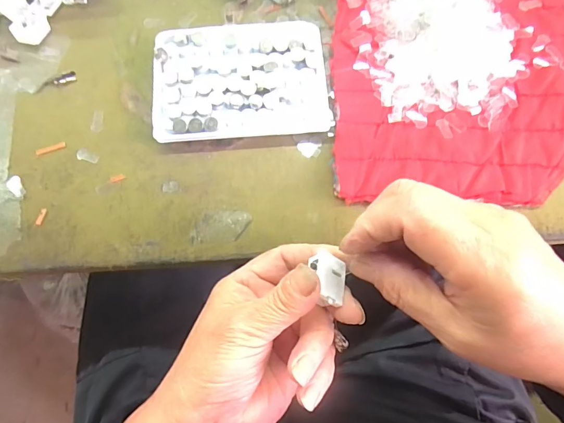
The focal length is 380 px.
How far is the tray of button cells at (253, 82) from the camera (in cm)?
29.1
